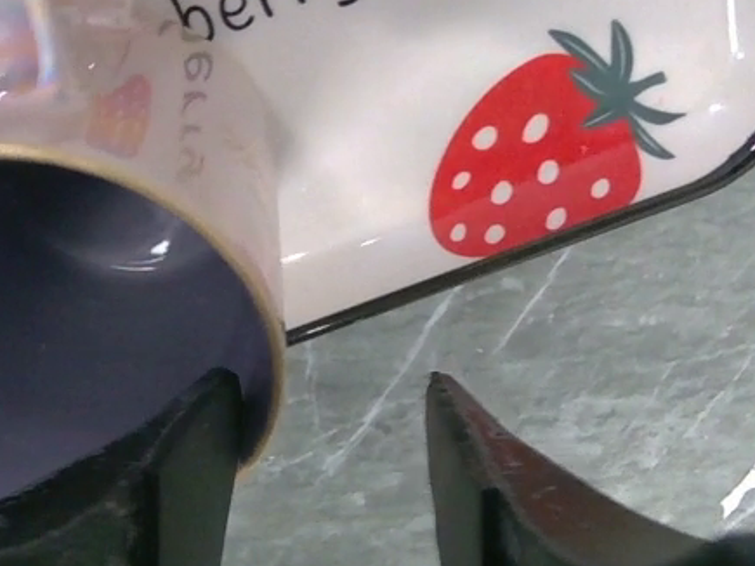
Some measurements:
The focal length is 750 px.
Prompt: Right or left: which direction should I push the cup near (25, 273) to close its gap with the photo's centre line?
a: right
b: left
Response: a

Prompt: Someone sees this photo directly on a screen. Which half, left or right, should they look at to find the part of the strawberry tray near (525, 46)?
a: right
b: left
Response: a

